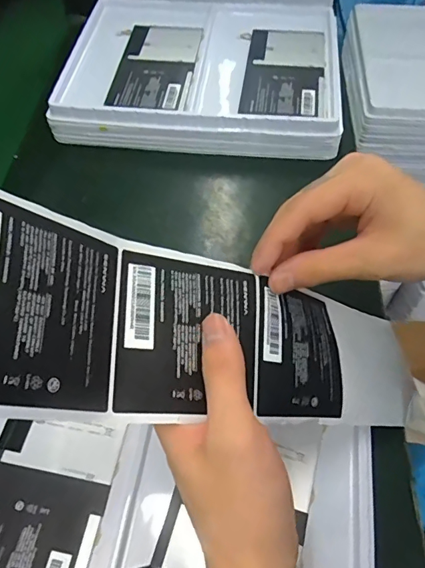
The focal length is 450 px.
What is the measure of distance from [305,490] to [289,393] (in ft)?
0.317

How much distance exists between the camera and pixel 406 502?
319mm

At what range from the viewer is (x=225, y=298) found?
248 millimetres

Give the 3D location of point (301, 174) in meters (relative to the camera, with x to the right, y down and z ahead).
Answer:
(0.101, -0.124, 0.507)

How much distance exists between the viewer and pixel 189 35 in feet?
1.862

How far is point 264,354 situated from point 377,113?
51.4cm

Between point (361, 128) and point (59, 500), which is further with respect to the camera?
point (361, 128)

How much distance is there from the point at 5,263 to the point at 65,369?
49 millimetres

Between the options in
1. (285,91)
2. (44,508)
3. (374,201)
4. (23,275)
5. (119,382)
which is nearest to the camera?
(23,275)

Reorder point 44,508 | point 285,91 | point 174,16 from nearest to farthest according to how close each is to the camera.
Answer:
point 44,508
point 285,91
point 174,16

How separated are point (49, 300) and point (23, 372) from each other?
3.1 centimetres

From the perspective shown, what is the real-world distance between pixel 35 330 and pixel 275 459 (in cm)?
12.0

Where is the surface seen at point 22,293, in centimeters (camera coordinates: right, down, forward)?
(-7.5, 0.4, 17.5)

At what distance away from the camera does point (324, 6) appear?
1.922 feet

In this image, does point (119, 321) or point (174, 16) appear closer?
point (119, 321)

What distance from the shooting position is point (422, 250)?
252 millimetres

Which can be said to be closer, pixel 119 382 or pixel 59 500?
pixel 119 382

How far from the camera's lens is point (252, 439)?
199 millimetres

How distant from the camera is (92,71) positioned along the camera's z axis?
20.35 inches

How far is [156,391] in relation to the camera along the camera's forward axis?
21.3 centimetres

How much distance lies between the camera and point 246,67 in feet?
1.725

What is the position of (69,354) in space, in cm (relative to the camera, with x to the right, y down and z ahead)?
(-6.0, 3.0, 18.9)

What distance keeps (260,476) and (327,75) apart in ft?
1.530
